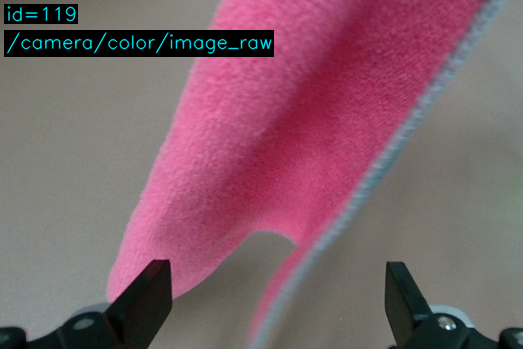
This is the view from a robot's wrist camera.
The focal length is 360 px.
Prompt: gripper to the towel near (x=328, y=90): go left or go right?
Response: Right

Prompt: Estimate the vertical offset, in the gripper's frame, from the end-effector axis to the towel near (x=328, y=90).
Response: 0.080 m up

